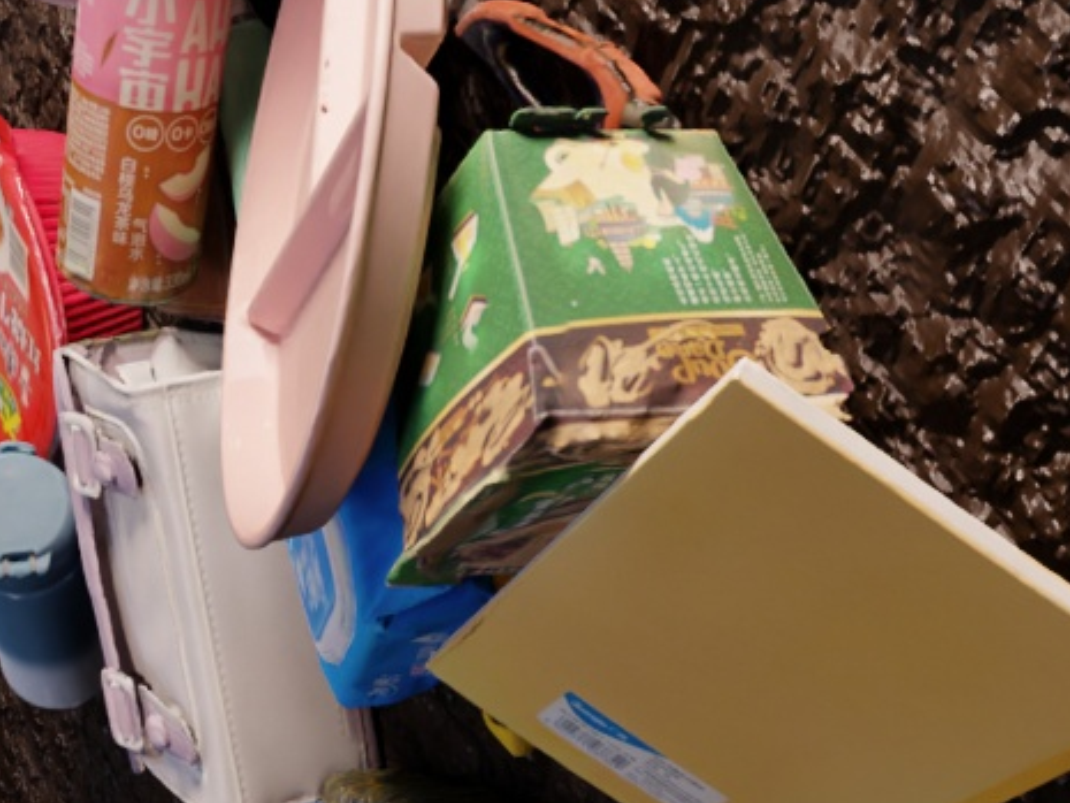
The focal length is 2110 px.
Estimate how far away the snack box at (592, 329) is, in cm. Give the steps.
Edge pixels: (413, 386), (852, 386)
Real span ≈ 13.0 cm
Span in pixels = 852 - 413 = 439 px
Depth = focal length * real span / span in pixels = 2110 * 13.0 / 439 = 62.5 cm
